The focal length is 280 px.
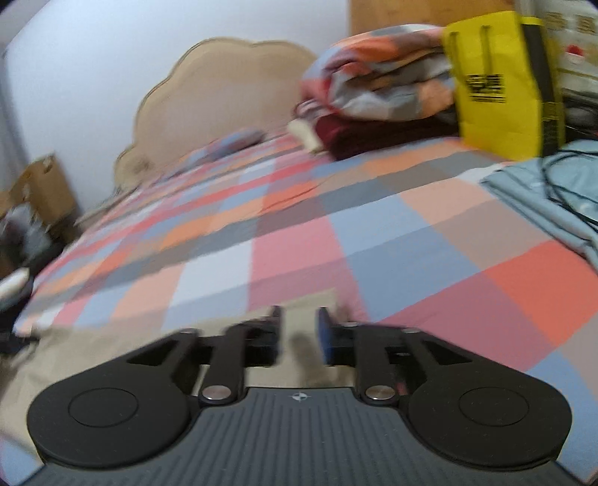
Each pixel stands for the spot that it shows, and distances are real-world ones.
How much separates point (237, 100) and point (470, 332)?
1775 mm

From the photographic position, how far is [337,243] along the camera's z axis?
289 millimetres

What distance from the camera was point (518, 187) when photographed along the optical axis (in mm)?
238

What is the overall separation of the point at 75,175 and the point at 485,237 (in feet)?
7.987

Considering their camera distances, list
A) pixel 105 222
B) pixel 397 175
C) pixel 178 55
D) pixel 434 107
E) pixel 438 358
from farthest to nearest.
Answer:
pixel 178 55 → pixel 105 222 → pixel 434 107 → pixel 397 175 → pixel 438 358

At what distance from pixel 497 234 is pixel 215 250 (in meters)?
0.342

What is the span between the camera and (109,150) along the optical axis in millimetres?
1575

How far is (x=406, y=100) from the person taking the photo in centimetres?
50.2

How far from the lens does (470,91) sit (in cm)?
38.3

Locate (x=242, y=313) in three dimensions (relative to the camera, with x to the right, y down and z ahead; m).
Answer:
(-0.050, 0.063, 0.233)

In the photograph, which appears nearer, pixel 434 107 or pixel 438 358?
pixel 438 358

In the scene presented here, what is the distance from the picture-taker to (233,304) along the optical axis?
0.246 m

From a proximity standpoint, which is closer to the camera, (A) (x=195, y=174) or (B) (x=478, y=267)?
(B) (x=478, y=267)

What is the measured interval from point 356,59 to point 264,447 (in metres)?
0.600

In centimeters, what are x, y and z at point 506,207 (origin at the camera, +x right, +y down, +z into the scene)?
(23.6, -3.9, 24.5)

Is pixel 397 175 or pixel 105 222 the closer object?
pixel 397 175

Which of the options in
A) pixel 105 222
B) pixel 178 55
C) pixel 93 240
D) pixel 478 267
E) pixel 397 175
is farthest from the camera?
pixel 178 55

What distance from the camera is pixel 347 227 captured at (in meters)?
0.316

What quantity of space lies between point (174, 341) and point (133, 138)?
79.09 inches

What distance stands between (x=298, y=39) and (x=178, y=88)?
2.713ft

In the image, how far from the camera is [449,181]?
340 millimetres

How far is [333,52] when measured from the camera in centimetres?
47.8

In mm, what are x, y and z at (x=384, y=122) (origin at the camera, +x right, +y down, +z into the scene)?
(193, -266, 556)
